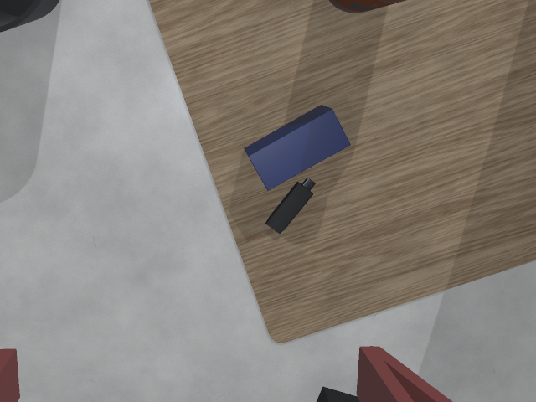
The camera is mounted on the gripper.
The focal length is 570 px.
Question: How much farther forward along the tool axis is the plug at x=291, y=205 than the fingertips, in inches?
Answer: 11.7 in

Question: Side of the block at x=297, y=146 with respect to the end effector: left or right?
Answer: right

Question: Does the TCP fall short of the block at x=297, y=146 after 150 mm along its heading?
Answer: yes

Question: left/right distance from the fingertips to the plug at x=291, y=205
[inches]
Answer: right: 3.0 in

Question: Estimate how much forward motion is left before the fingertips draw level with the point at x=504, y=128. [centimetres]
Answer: 29.9 cm

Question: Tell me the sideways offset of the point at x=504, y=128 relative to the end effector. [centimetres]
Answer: right: 23.2 cm

